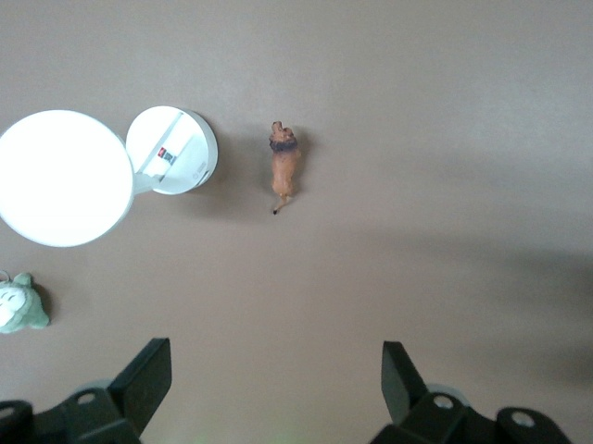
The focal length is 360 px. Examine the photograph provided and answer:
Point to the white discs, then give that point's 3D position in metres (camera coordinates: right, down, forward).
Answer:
[171, 151], at (-0.171, -0.101, 0.482)

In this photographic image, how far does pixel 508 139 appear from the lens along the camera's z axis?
456mm

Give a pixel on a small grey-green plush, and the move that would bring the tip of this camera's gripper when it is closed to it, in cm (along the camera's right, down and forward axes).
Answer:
(20, 306), offset (-43.4, 6.7, 40.3)

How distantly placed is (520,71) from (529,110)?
4.9 cm

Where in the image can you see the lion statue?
(284, 166)

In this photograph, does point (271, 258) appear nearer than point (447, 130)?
No

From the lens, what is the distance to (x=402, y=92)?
18.04 inches

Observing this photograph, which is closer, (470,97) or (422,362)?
(470,97)

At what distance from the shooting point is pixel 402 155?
478mm

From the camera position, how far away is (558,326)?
0.508 metres

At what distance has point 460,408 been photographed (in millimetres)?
102

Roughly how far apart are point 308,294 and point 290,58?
0.333m

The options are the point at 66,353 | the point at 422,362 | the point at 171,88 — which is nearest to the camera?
the point at 171,88

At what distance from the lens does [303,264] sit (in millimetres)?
535

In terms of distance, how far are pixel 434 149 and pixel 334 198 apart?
14.7cm

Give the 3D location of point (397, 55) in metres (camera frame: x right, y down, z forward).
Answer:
(0.124, -0.214, 0.448)

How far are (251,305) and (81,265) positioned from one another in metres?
0.293

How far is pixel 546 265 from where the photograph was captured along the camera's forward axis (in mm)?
489

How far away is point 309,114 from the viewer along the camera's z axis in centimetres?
48.0

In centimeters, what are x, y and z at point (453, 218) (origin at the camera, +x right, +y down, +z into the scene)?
(21.1, -1.0, 49.0)
